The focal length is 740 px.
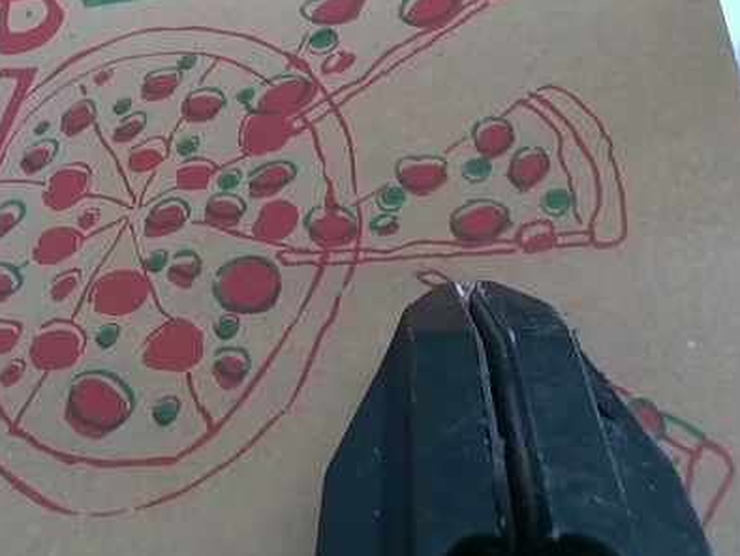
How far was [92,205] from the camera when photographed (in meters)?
0.139

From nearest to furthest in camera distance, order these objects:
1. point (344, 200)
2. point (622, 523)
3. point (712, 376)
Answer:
point (622, 523) → point (712, 376) → point (344, 200)

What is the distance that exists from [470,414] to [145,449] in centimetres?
6.0

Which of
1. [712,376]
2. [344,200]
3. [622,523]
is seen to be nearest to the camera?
[622,523]

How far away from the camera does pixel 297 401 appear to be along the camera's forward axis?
4.22 inches

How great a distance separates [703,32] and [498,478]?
8.9cm

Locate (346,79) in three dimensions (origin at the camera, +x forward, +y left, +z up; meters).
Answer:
(0.135, 0.004, 0.036)

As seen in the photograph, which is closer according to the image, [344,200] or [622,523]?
[622,523]

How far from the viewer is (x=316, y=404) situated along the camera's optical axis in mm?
106

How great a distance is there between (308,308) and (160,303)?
0.084ft

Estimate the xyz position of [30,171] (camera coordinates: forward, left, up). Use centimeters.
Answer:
(14.8, 6.7, 2.1)

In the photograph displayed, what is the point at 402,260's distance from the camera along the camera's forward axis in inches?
4.52

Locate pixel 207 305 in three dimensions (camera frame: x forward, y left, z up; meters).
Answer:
(0.119, 0.026, -0.004)

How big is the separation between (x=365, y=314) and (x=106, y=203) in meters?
0.058

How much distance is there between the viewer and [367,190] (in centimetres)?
12.2

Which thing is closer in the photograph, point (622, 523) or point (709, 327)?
point (622, 523)

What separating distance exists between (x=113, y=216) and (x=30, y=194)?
2.2 cm

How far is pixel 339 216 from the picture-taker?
0.121 m

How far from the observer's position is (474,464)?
0.063 metres

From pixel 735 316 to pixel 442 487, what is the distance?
0.054m

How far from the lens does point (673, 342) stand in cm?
9.6

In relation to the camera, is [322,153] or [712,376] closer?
[712,376]

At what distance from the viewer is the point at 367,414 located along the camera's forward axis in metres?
0.073
